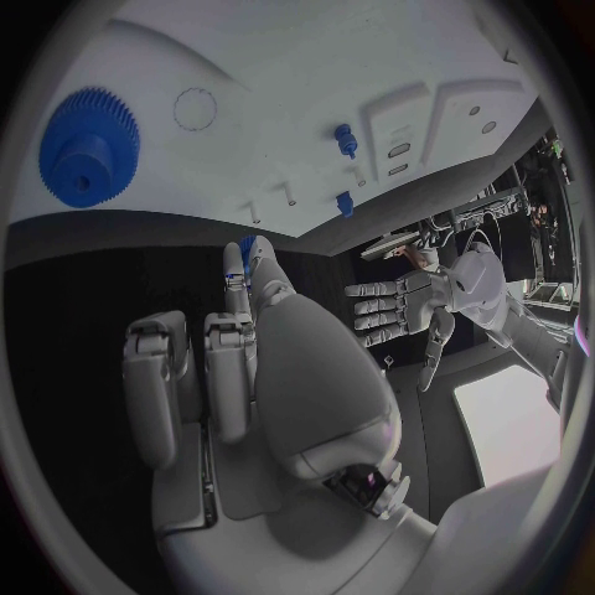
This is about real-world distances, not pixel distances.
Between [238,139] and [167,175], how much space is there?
0.054 m

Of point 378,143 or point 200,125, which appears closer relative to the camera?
point 200,125

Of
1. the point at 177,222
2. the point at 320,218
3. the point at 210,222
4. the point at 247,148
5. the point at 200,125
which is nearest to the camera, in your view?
the point at 200,125

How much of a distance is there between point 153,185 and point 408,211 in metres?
0.508

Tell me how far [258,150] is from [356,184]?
0.138 m

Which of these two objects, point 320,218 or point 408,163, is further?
point 320,218

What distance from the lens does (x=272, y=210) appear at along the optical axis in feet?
0.633

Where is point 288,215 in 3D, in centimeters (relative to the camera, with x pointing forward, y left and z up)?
(22.0, 0.7, 9.1)

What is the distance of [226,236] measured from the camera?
212 mm

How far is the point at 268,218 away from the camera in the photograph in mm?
211

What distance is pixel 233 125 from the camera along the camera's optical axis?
0.252 feet

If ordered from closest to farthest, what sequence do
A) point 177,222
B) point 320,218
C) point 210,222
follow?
1. point 177,222
2. point 210,222
3. point 320,218

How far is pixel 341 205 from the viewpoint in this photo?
0.669 ft

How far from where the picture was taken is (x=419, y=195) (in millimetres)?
266

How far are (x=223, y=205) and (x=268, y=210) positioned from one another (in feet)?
0.192

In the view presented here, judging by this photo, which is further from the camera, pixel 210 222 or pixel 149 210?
pixel 210 222

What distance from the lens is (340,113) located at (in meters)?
0.087

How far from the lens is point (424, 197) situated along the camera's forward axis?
28.4 centimetres

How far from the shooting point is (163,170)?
8.0 cm

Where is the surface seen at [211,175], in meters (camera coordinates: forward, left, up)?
(0.107, 0.063, 0.075)

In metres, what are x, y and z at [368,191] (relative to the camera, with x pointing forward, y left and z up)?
(0.212, -0.110, 0.124)

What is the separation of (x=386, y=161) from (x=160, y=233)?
0.796ft

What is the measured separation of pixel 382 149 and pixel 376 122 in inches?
1.44
